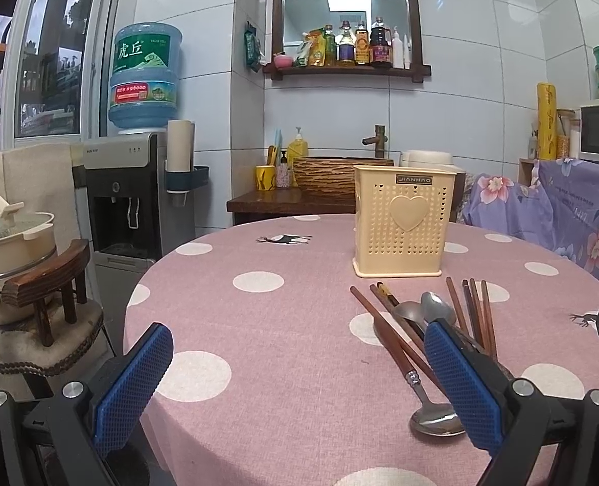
(1) the spot at (503, 83) vs the spot at (77, 255), which is further away
A: the spot at (503, 83)
B: the spot at (77, 255)
Solution: A
(2) What depth would a depth sensor at the camera report for the spot at (350, 431)?
A: 102 mm
B: 57 mm
C: 185 mm
D: 334 mm
Solution: C
(3) Which is nearer to the camera, would you say: the spot at (162, 211) or the spot at (292, 397)?
A: the spot at (162, 211)
B: the spot at (292, 397)
Solution: B
